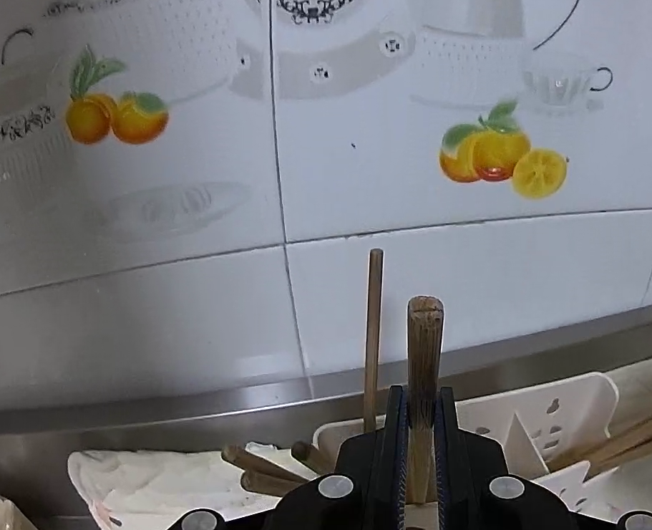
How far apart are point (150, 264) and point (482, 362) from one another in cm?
25.4

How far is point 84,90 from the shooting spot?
0.214 meters

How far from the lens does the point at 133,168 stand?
241mm

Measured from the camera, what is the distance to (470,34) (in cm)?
22.7

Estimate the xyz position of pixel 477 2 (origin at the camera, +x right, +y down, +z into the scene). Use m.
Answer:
(0.080, -0.158, 0.218)

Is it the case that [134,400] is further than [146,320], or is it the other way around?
[134,400]

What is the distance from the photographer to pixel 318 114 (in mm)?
242

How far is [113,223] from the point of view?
0.254 m

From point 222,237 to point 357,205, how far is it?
8.6 centimetres

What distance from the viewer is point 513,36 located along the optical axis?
229 mm

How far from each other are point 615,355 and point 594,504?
0.475 feet

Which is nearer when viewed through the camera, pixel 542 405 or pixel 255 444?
pixel 542 405

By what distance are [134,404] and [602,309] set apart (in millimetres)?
414

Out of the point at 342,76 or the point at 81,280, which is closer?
the point at 342,76

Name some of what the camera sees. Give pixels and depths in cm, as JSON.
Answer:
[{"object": "white slotted utensil holder", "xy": [561, 421], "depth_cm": 26.4}]

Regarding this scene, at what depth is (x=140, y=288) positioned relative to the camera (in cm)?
27.7

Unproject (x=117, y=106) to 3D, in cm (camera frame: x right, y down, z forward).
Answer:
(-12.3, -8.9, 22.2)

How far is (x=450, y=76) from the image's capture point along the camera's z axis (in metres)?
0.239
